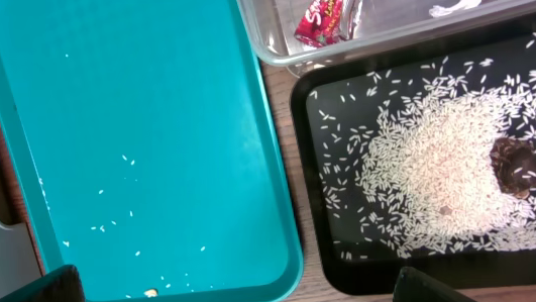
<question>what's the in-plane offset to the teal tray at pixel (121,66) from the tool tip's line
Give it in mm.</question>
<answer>left: 118 mm / up: 24 mm</answer>
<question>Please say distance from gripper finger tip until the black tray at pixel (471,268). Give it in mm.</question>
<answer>roughly 265 mm</answer>
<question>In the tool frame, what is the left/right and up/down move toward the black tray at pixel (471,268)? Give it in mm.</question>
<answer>right: 194 mm / down: 118 mm</answer>
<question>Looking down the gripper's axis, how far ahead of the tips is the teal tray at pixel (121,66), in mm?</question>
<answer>roughly 271 mm</answer>
